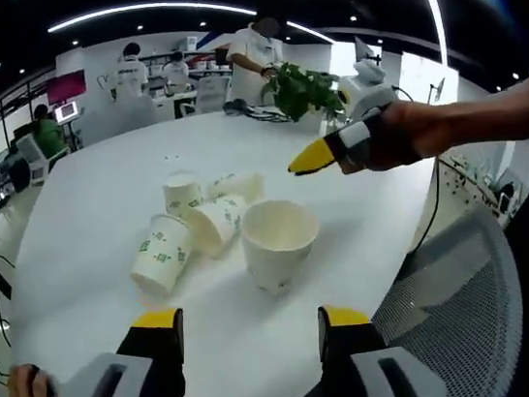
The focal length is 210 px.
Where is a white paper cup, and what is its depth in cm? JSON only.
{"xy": [247, 186], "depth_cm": 33.6}
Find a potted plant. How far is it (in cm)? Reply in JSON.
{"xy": [300, 91], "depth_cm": 65.5}
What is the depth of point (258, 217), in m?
0.21
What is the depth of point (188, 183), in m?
0.28
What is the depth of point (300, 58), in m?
4.81
